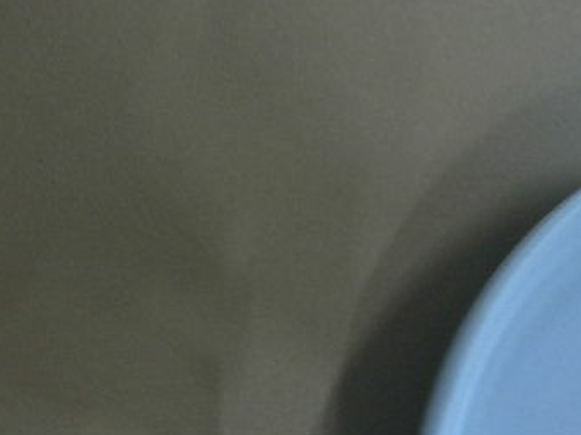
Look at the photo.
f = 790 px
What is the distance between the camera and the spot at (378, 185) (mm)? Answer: 189
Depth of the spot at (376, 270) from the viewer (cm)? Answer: 19.1
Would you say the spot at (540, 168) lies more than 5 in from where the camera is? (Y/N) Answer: Y
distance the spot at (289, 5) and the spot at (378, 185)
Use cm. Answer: 4.7
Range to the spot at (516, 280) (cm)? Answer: 17.8
